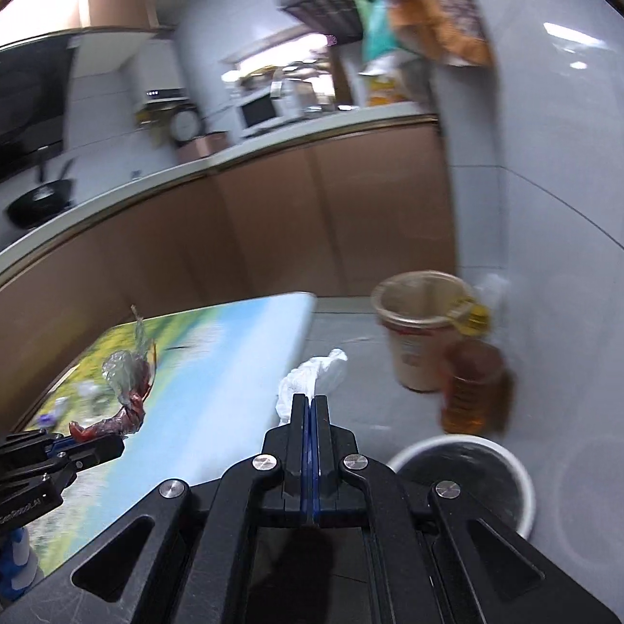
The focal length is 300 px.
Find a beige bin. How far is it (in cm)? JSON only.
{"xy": [412, 304], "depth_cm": 87.7}
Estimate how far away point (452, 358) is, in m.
0.613
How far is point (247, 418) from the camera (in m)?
0.309
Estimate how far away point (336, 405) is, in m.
0.886
